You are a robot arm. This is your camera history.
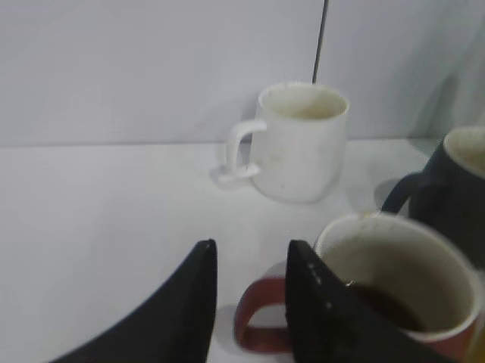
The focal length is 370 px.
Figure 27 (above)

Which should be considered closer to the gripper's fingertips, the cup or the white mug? The cup.
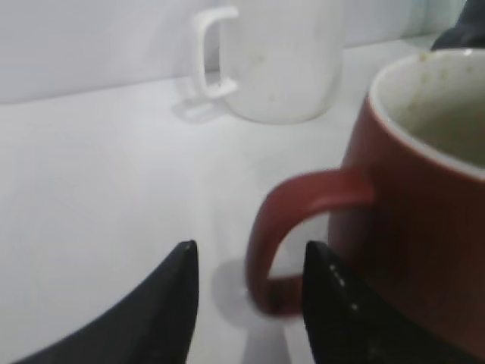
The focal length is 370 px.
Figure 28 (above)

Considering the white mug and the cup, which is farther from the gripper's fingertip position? The white mug.
